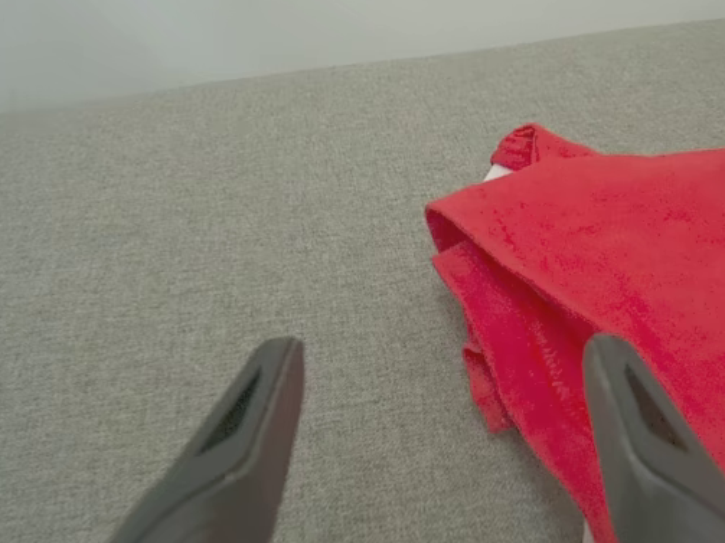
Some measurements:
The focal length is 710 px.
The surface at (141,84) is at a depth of 550 mm.
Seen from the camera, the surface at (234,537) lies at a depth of 81 mm.
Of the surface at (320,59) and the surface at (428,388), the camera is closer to the surface at (428,388).
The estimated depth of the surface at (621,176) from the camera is 200 mm.
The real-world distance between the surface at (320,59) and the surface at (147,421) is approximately 402 mm.
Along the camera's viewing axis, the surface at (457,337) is 202 mm out.
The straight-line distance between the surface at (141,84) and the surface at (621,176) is 436 mm.
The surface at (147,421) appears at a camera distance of 194 mm.
